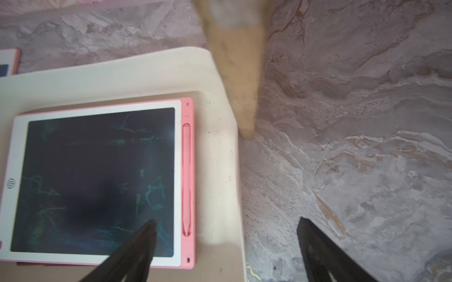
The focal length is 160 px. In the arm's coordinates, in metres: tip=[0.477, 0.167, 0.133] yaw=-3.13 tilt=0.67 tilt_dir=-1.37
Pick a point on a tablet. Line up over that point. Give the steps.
Tablet: at (99, 172)
Spot straight below the gripper: (239, 198)
Error right in the picture ≈ -0.189 m
Error up in the picture ≈ 0.028 m
Picture right, in the arm's axes = (cos(yaw), sin(yaw)) = (cos(-3.13), sin(-3.13)) = (-1.000, -0.012)
Picture up, in the arm's axes = (-sin(yaw), cos(yaw)) = (0.012, -1.000)
Move = error right · picture right + error up · picture up = -0.189 · (-1.000, -0.012) + 0.028 · (0.012, -1.000) = (0.189, -0.026) m
New position = tip + move = (0.477, 0.167) + (0.189, -0.026) = (0.666, 0.141) m
Distance to move = √(0.189² + (-0.026)²) = 0.191 m
Lined up before the move (within 0.02 m)? 0.191 ≥ 0.02, so no
